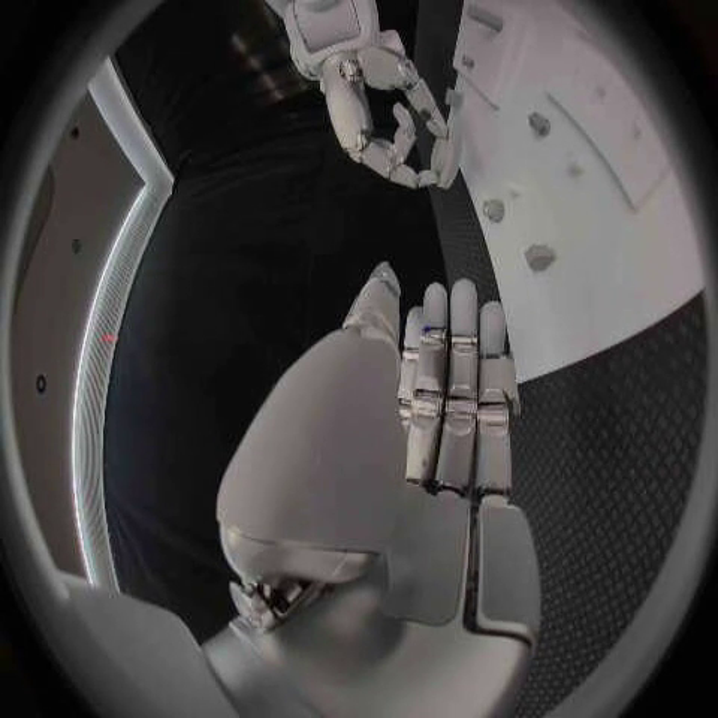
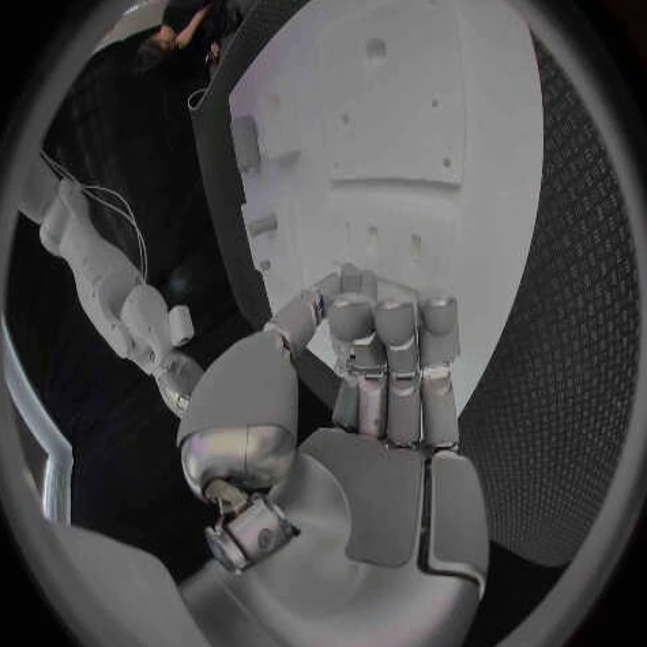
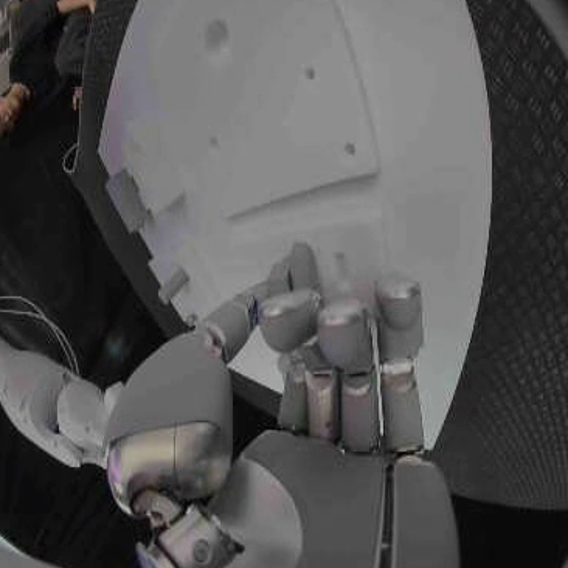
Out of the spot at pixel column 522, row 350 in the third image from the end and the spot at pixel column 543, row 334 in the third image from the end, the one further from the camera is the spot at pixel column 522, row 350 in the third image from the end.
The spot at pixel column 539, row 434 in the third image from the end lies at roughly 13.9 cm from the camera.
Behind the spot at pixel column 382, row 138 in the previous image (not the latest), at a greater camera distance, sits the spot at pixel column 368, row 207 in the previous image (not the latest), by 3.5 cm.
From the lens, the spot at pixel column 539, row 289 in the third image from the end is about 13.4 cm away.
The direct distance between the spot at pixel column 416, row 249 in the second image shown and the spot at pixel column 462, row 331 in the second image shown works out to 6.4 cm.
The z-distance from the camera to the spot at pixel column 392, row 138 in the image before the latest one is 9.7 cm.
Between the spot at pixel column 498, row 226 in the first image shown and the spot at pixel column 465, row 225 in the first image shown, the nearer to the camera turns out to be the spot at pixel column 498, row 226 in the first image shown.
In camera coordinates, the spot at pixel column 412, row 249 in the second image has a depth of 12.5 cm.
